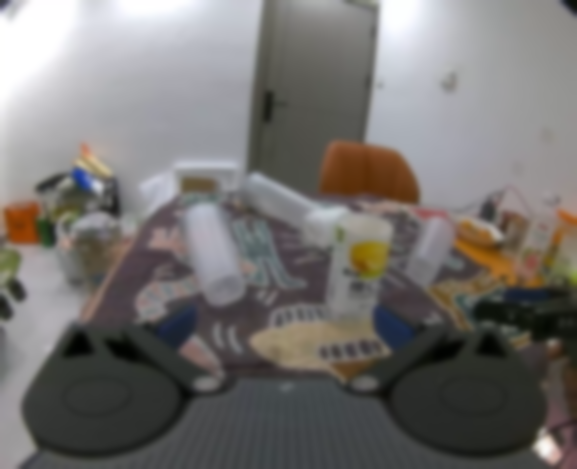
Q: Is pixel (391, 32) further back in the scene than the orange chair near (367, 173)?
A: Yes.
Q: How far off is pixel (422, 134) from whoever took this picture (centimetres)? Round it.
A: 131 centimeters.
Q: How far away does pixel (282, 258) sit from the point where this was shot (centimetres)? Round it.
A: 45 centimeters or so.
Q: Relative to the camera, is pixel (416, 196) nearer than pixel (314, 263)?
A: No.
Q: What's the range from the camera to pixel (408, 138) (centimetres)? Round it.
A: Somewhere near 144 centimeters.
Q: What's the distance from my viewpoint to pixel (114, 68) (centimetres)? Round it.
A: I'd estimate 130 centimeters.
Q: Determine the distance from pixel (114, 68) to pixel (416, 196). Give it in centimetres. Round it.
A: 206 centimeters or so.
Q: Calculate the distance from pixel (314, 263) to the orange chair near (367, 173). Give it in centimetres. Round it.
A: It comes to 77 centimeters.
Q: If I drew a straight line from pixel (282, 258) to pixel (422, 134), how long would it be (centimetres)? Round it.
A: roughly 134 centimeters
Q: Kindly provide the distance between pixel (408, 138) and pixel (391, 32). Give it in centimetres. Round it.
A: Just about 86 centimeters.
